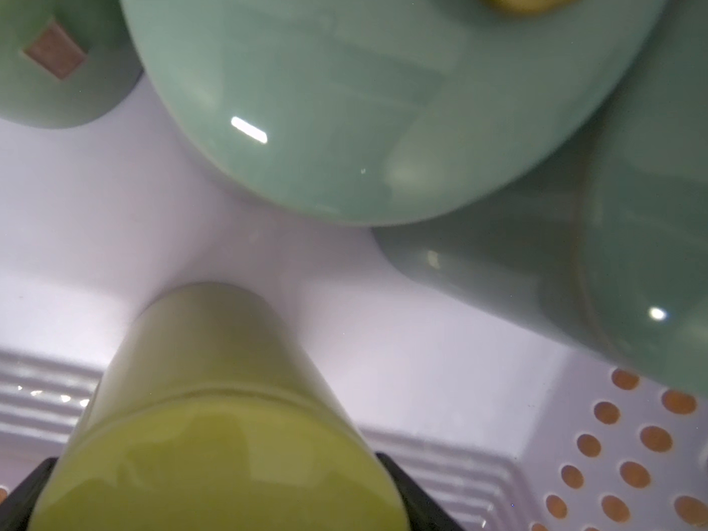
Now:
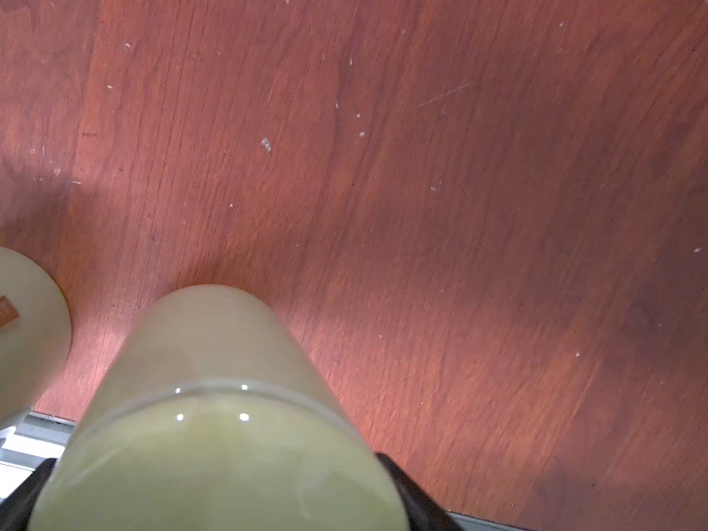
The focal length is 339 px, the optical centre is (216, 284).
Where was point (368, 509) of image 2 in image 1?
moved
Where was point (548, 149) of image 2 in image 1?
out of view
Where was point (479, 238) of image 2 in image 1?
out of view
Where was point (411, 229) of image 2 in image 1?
out of view
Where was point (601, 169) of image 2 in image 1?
out of view
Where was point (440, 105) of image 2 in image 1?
out of view
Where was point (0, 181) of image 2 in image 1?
out of view
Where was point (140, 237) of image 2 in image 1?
out of view
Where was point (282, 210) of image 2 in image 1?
out of view
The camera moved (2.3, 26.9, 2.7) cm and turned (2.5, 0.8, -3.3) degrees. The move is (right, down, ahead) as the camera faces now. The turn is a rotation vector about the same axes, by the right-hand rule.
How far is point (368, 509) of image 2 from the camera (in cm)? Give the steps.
Same point in image 1: it moved, so can't triangulate
Estimated depth ~ 6.3 cm
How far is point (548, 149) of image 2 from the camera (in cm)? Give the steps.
Same point in image 1: out of view, so can't triangulate
Estimated depth ~ 16.6 cm
